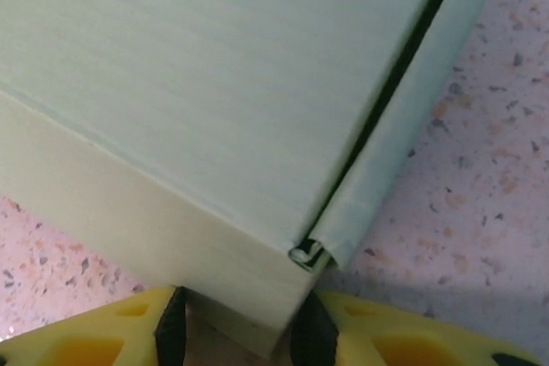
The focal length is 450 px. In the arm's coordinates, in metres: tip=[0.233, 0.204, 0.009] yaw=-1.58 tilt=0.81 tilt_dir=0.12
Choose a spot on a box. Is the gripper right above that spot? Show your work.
Box: at (192, 60)
Going straight down, the gripper lands at: (244, 309)
Gap right in the picture ≈ -0.002 m
Gap up in the picture ≈ 0.036 m
Picture right, in the arm's axes = (cos(yaw), sin(yaw)) = (cos(-1.58), sin(-1.58)) = (-0.009, -1.000)
Picture up, in the arm's axes = (-sin(yaw), cos(yaw)) = (1.000, -0.009)
Move = gap right × picture right + gap up × picture up = -0.002 × (-0.009, -1.000) + 0.036 × (1.000, -0.009) = (0.036, 0.002) m
Goal = tip + move = (0.233, 0.204) + (0.036, 0.002) = (0.269, 0.206) m
Length of the move = √(0.036² + 0.002²) = 0.036 m
Lined up (within 0.02 m)? 0.036 ≥ 0.02, so no
